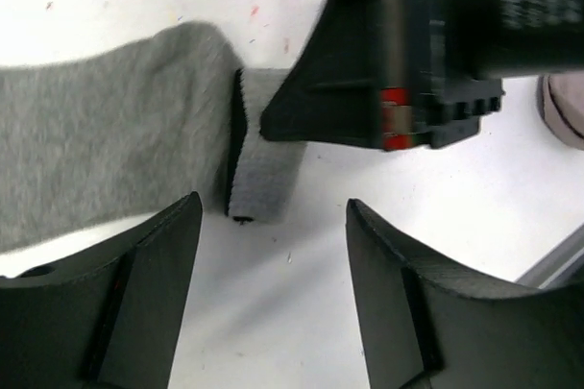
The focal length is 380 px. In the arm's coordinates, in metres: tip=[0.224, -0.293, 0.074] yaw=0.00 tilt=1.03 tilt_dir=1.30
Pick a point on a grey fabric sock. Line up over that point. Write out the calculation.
Grey fabric sock: pixel (98, 139)
Spot straight below the gripper: (236, 202)
Gap right in the image ~ -0.068 m
Gap up in the image ~ 0.031 m
Image right, in the arm's axes = (cos(yaw), sin(yaw)) = (cos(0.00), sin(0.00)) = (1.000, 0.000)
Image up, in the arm's axes = (-sin(yaw), cos(yaw)) = (0.000, 1.000)
Move = gap right * image right + gap up * image up = -0.068 * (1.000, 0.000) + 0.031 * (0.000, 1.000) = (-0.068, 0.031) m
Goal = tip + move = (0.224, -0.293) + (-0.068, 0.031) = (0.156, -0.262) m
Length of the move = sqrt((-0.068)**2 + 0.031**2) = 0.075 m
Lined up before moving (within 0.02 m)? 0.075 >= 0.02, so no
